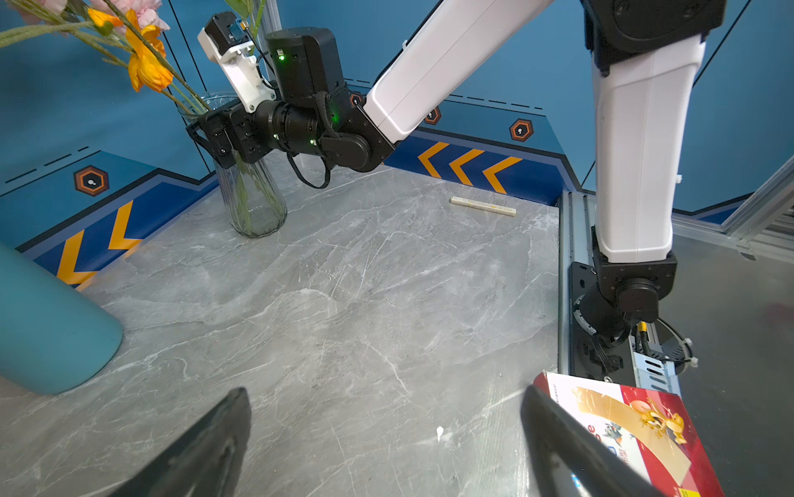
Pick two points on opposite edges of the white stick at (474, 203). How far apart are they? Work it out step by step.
Real span ≈ 13.4 cm
Edge pixels: (450, 199), (516, 212)
Span in the image = √((516 − 450)² + (212 − 199)²) = 67 px
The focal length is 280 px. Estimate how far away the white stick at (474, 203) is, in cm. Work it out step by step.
Depth = focal length × real span / span in the image = 280 × 13.4 / 67 = 56.0 cm
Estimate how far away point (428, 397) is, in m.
0.340
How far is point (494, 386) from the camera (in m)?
0.348
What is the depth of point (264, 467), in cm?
29.5
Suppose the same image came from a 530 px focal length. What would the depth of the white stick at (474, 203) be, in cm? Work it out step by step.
Depth = focal length × real span / span in the image = 530 × 13.4 / 67 = 106.0 cm
